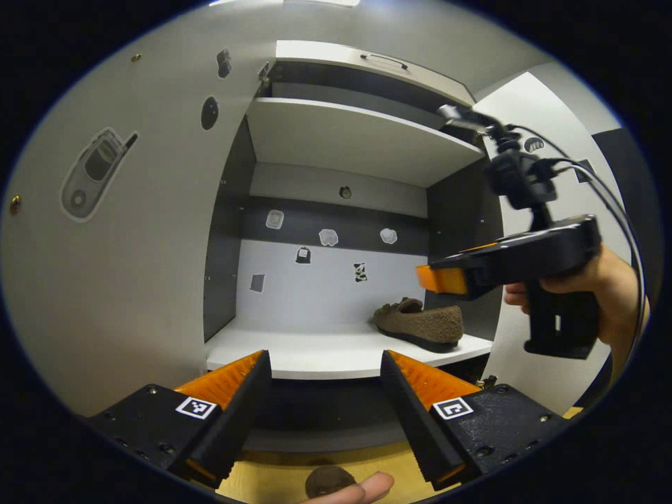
What distance separates pixel column 364, row 131 from the camera? Round it. Reply in plain English.
Estimated at 14 in.

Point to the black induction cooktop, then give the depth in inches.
I'd need a view that shows the black induction cooktop, and this one doesn't.

How far is pixel column 389, row 309 from where the picture was taken? Round it. Reply in plain English.
17 in or so.

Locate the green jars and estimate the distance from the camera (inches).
I can't spot any green jars.

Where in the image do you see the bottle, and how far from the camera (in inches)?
I can't tell, because I don't see any bottle.

Locate a brown fuzzy shoe and estimate the distance from the camera (inches).
column 421, row 323, 13 in

